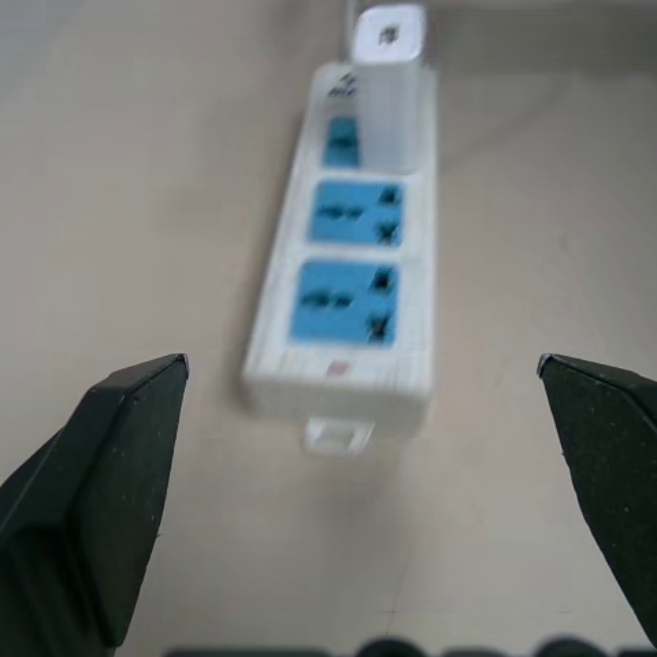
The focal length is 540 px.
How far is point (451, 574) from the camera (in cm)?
17.3
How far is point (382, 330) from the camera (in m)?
0.181
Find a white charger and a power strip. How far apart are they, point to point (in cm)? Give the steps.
White charger: at (389, 33), depth: about 19.1 cm
Power strip: at (341, 349), depth: about 17.9 cm
Difference across the image: about 11.5 cm
Depth difference = 19.1 - 17.9 = 1.2 cm
Distance = sqrt(difference across the image^2 + depth difference^2) = sqrt(11.5^2 + 1.2^2) = 11.6 cm
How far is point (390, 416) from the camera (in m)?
0.186
